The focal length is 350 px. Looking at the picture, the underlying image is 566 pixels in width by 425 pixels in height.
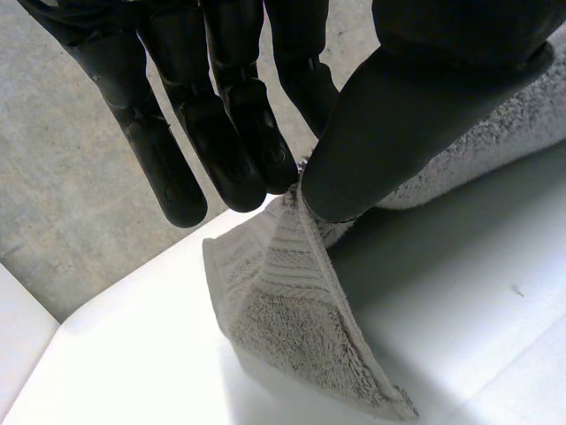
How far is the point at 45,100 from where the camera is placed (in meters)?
0.527

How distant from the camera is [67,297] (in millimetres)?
585

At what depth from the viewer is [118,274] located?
1.982 feet

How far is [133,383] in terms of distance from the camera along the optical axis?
294mm

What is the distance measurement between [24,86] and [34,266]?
0.927 ft

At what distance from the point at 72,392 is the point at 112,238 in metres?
0.301

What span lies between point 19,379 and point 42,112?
379 mm

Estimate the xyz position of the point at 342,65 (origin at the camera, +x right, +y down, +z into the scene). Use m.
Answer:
(0.113, -0.290, 0.667)

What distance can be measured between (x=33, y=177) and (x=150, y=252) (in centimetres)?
21.5

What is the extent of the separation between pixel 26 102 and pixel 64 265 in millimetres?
262

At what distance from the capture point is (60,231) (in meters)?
0.566

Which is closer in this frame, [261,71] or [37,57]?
[37,57]

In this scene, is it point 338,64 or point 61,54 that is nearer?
point 61,54

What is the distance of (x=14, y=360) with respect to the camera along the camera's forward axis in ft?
1.442

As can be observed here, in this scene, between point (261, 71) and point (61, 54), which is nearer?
point (61, 54)

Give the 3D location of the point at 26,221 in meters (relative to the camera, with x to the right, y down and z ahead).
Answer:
(-0.410, 0.010, 0.549)

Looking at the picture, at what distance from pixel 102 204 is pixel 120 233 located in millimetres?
58

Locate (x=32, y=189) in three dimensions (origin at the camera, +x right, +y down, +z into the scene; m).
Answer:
(-0.397, -0.042, 0.543)

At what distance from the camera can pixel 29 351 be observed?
0.471 meters

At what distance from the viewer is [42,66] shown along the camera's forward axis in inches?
20.40

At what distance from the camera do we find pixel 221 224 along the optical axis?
0.587 metres
